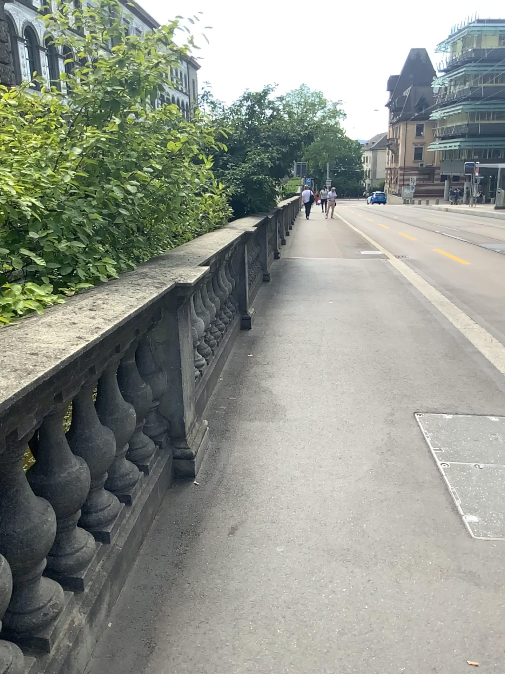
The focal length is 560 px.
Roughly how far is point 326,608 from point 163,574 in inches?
25.1

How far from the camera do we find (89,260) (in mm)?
2500

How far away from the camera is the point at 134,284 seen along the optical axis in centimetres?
244

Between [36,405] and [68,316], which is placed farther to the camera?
[68,316]

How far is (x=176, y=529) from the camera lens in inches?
97.6

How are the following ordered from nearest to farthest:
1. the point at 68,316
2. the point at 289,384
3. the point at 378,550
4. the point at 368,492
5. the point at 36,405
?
the point at 36,405, the point at 68,316, the point at 378,550, the point at 368,492, the point at 289,384

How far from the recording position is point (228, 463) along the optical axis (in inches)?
122

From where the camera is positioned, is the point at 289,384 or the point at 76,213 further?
the point at 289,384

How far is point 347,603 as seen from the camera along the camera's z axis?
2035 mm

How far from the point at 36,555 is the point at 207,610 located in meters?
0.75

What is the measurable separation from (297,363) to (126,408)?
2576 mm

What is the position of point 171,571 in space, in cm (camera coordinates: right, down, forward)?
(-32, 95, 220)

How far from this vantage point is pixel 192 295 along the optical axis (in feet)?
10.4

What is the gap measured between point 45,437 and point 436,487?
199 centimetres

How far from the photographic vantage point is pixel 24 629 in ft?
4.99

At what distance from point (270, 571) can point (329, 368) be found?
2.53 m

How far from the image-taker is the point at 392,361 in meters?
4.72

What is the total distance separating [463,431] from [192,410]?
5.55ft

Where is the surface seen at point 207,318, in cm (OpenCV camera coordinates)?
(-32, -8, 411)

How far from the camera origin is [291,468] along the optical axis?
119 inches

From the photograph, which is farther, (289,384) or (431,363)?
(431,363)

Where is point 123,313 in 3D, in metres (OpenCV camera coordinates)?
(-0.43, -0.06, 1.89)

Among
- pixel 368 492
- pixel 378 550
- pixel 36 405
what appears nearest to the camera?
pixel 36 405
